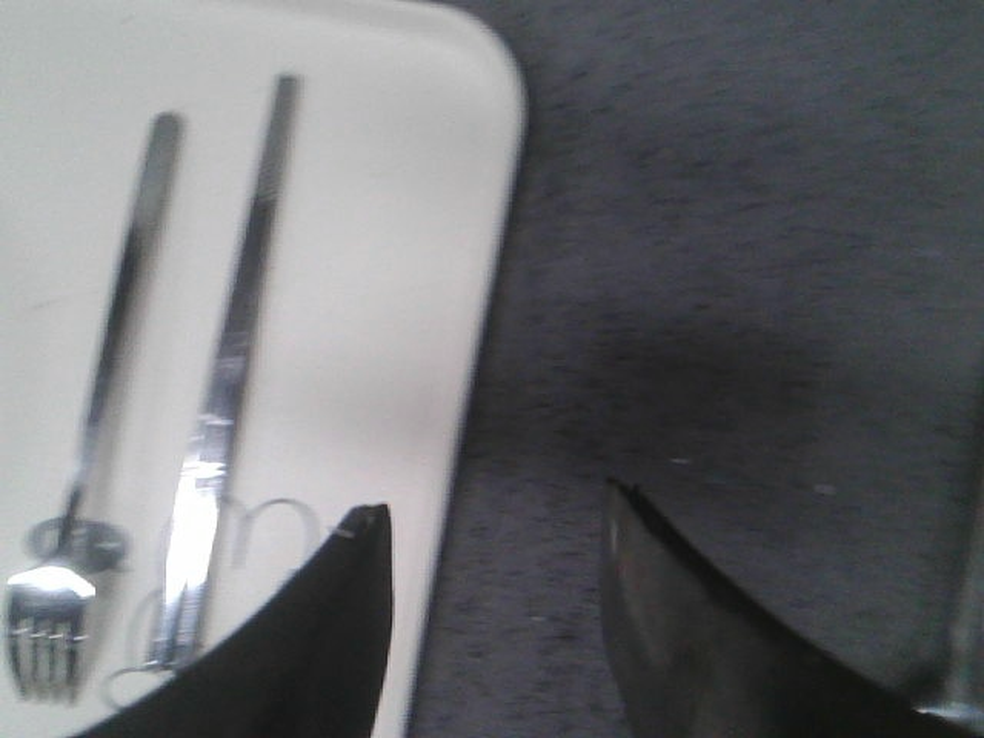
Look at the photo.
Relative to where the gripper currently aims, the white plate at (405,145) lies three centimetres to the left and five centimetres up.
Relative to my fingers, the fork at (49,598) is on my left.
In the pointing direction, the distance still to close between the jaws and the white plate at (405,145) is sixteen centimetres.
